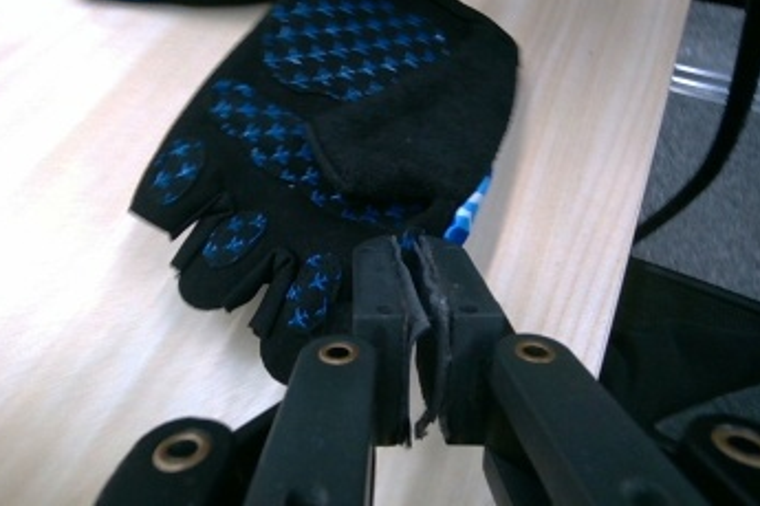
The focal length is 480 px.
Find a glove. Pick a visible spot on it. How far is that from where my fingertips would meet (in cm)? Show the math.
Where the fingertips would meet: at (408, 273), depth ~ 11.4 cm
Glove: at (333, 82), depth ~ 12.0 cm
Ahead = object depth - fingertip depth = 12.0 - 11.4 = 0.6 cm
Right of the fingertips ~ -1.8 cm
Down from the fingertips ~ -4.8 cm
Straight-line distance = sqrt(ahead**2 + right**2 + down**2) = sqrt(0.6**2 + (-1.8)**2 + (-4.8)**2) = 5.2 cm
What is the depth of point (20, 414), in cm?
12.4
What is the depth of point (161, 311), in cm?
13.7
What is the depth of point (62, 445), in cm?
12.0
